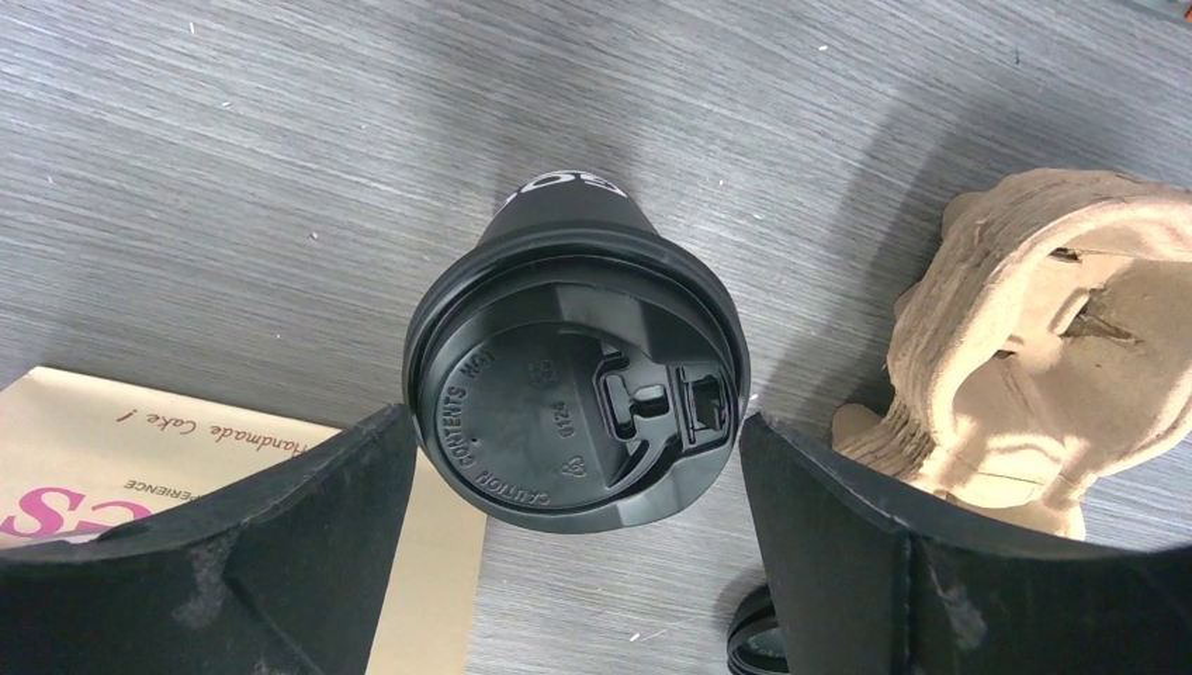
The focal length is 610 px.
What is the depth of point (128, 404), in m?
0.269
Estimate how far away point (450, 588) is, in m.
0.246
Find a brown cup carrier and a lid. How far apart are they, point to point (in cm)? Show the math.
Brown cup carrier: pixel (1040, 357), depth ~ 25.1 cm
Lid: pixel (577, 383), depth ~ 13.4 cm
Gap in the image plane ~ 19.1 cm
Depth gap = 25.1 - 13.4 = 11.7 cm
Total distance = sqrt(gap in the image plane**2 + depth gap**2) = sqrt(19.1**2 + 11.7**2) = 22.4 cm
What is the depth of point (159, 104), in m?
0.216
